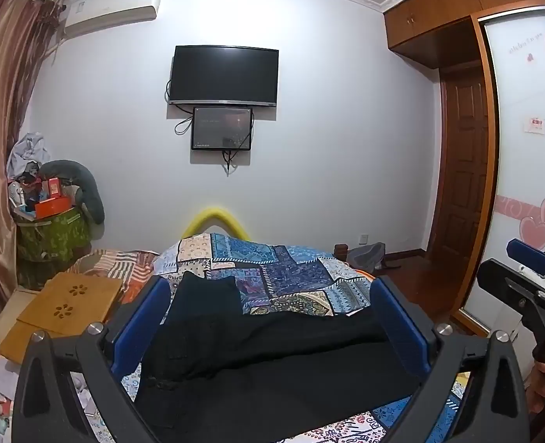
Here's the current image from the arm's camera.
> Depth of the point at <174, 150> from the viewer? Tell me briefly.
1.48 meters from the camera.
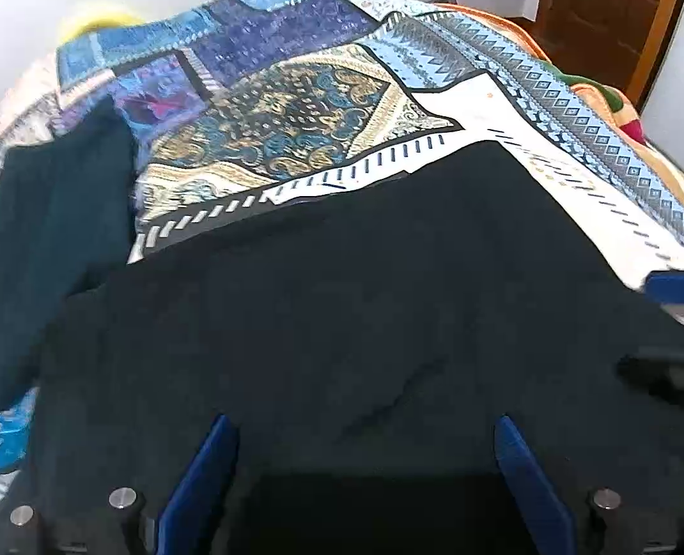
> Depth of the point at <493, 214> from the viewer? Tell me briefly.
0.18 meters from the camera.
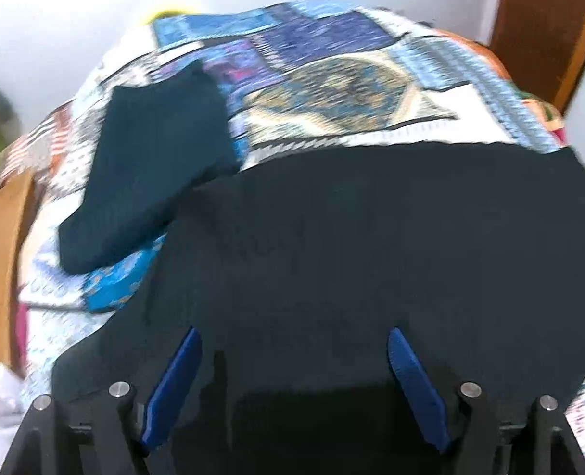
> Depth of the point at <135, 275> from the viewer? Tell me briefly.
0.28 meters from the camera.
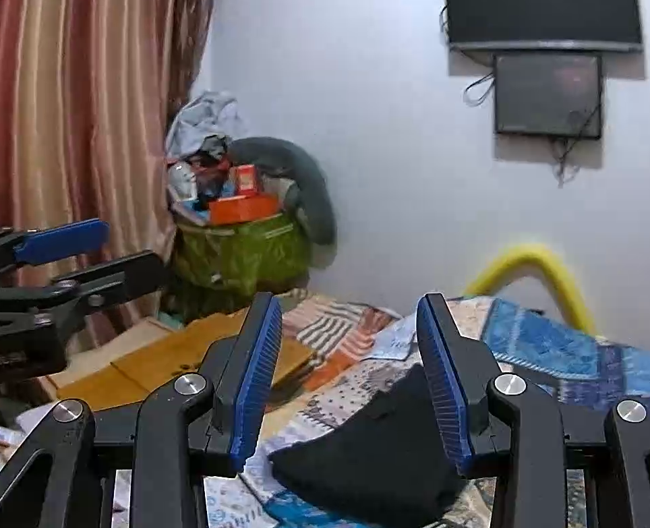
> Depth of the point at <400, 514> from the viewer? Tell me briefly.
0.43 meters from the camera.
